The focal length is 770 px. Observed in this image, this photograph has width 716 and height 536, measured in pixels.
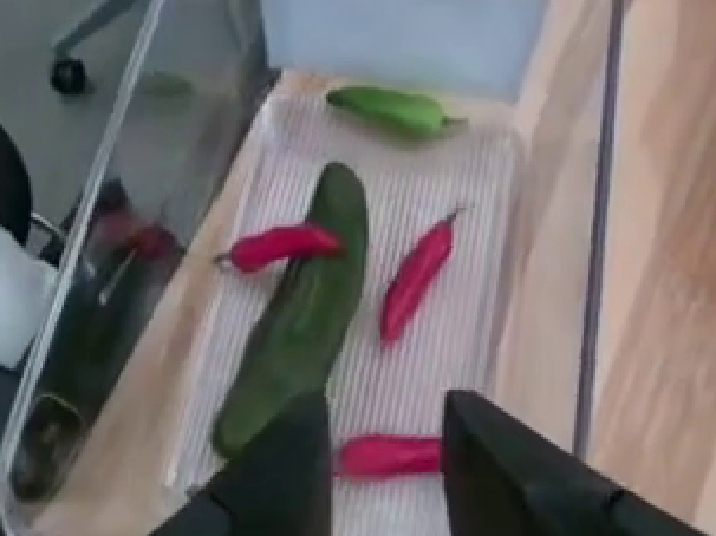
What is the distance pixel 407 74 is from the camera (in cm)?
35.0

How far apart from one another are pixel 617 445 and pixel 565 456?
241 mm

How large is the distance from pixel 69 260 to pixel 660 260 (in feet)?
0.792

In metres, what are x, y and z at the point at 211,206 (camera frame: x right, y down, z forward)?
(-0.067, -0.028, 0.347)

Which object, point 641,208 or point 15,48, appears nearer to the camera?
point 641,208

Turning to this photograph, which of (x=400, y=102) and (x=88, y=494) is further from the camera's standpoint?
(x=400, y=102)

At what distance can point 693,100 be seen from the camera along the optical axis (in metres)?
0.367

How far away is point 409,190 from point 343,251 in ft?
0.210

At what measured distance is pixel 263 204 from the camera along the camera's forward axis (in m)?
0.347

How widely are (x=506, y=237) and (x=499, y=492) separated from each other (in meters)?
0.267

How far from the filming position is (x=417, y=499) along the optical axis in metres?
0.296

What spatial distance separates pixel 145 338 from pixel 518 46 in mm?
198

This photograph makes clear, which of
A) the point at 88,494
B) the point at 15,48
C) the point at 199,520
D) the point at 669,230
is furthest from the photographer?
the point at 15,48

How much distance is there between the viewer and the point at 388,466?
0.295m

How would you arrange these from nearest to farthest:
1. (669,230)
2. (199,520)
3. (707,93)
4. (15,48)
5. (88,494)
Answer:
(199,520) → (88,494) → (669,230) → (707,93) → (15,48)

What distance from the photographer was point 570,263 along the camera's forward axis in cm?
33.7

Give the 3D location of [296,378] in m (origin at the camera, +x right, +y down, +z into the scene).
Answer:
(-0.023, 0.041, 0.280)

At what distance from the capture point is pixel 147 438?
306 mm

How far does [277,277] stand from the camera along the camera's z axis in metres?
0.332

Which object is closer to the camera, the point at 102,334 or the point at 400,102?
the point at 102,334

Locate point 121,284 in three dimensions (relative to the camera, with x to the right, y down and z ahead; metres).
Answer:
(-0.101, 0.007, 0.323)

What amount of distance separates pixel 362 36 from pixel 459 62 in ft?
0.142

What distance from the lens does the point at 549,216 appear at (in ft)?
1.135
